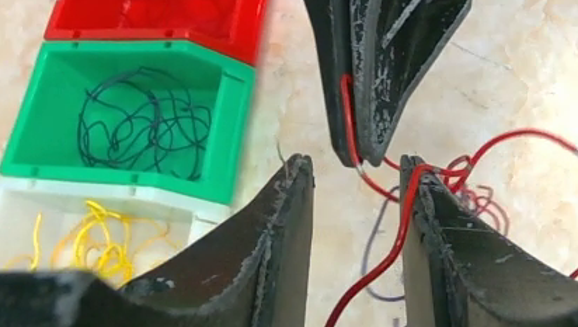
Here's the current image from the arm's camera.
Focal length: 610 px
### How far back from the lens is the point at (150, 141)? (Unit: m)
Looks like 0.565 m.

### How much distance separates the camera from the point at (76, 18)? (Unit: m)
Maybe 0.564 m.

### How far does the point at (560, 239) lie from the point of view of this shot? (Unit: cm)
Looks like 43.7 cm.

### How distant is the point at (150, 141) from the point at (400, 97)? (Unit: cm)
~40.1 cm

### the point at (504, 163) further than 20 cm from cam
Yes

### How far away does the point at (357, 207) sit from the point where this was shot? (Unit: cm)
That's 49.4 cm.

